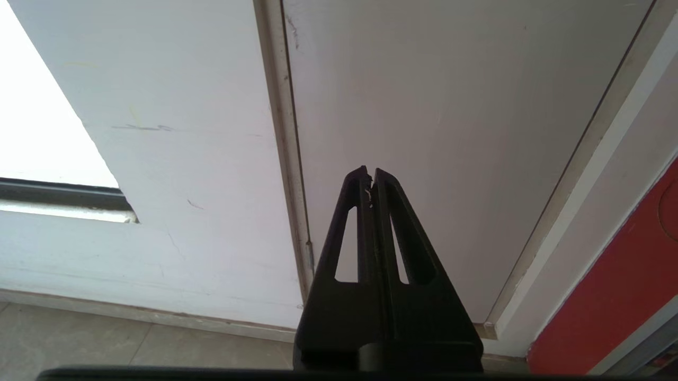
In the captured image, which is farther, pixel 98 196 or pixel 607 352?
pixel 98 196

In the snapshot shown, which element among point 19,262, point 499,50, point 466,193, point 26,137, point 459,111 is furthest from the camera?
point 19,262

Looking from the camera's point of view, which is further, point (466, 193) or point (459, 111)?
point (466, 193)

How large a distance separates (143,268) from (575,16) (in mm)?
1129

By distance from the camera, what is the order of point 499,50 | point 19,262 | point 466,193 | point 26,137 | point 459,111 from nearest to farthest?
point 499,50 < point 459,111 < point 466,193 < point 26,137 < point 19,262

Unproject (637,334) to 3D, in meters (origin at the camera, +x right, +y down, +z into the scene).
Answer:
(0.500, 0.235, 0.574)

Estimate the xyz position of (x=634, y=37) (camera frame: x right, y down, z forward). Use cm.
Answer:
(41.3, -22.0, 47.9)

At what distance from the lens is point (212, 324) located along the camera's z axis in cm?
113.0

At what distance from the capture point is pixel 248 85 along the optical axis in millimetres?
577

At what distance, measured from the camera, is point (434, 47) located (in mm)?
525

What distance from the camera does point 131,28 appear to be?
544 millimetres

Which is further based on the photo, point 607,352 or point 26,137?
point 26,137

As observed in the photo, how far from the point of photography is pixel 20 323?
119.1 cm

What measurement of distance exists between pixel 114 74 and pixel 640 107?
2.775 ft

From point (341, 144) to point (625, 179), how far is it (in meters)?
0.491

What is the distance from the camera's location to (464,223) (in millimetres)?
743

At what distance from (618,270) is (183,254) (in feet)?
3.199

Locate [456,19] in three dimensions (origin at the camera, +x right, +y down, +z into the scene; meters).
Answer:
(0.170, -0.254, 0.496)

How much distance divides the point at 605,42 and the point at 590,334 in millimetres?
556

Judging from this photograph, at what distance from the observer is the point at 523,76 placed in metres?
0.532

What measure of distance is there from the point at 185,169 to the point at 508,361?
1.038m

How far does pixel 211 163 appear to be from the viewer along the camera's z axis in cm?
69.8

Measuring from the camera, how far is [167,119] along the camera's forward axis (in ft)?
2.114
